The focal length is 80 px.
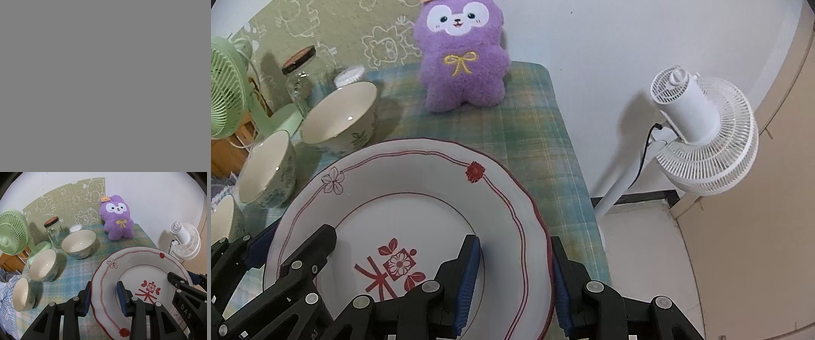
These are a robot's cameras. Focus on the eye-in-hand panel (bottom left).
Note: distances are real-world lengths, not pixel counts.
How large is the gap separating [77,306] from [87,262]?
216 mm

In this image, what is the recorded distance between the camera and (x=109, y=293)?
0.105m

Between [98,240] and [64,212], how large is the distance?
0.818 ft

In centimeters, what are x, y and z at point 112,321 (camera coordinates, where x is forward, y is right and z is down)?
(6.8, 1.0, 7.2)

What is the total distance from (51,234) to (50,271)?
0.561 ft

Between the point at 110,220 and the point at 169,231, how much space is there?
0.573m

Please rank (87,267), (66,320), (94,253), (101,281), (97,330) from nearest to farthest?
(66,320)
(101,281)
(97,330)
(87,267)
(94,253)

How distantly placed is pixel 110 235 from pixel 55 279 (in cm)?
27.2

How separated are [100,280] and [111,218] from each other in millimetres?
269

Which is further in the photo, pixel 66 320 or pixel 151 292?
pixel 151 292

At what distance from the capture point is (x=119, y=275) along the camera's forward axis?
0.133 meters

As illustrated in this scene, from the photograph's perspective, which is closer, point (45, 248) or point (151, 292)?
point (151, 292)

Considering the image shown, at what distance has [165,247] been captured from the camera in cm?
64.9

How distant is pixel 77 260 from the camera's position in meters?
0.289

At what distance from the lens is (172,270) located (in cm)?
11.4

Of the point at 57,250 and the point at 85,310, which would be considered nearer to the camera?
the point at 85,310

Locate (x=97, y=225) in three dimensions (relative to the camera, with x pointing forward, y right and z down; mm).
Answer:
(423, -33, -164)

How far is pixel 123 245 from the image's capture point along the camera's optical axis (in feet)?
1.034

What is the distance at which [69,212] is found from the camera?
1.178ft

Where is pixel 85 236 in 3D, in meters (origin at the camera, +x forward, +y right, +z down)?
(0.296, -0.069, -0.073)

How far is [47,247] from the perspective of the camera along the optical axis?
13.93 inches

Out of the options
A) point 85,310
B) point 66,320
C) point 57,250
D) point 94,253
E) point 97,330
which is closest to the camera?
point 66,320

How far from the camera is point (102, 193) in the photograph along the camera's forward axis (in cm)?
31.0
